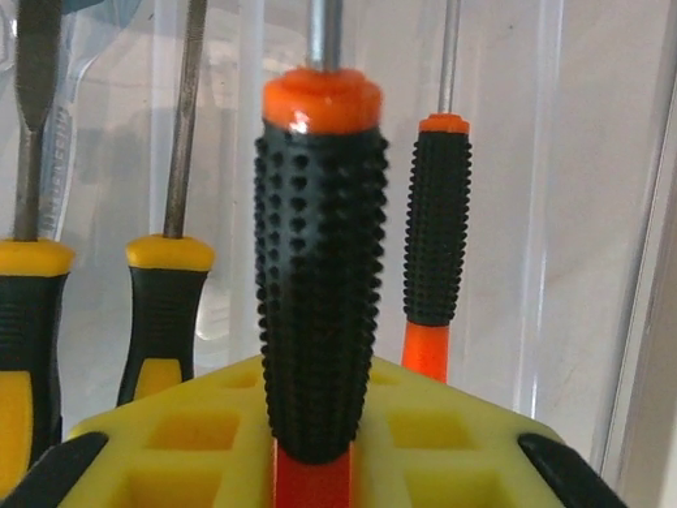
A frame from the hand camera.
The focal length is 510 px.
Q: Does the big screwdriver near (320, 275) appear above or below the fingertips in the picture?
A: above
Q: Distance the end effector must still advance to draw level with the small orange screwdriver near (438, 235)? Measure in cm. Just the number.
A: 2.7
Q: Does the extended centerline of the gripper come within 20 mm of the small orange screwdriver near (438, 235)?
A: no
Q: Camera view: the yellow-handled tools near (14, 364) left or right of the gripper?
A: left
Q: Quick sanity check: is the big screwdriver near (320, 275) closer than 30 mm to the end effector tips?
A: no
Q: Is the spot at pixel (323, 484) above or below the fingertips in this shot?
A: below
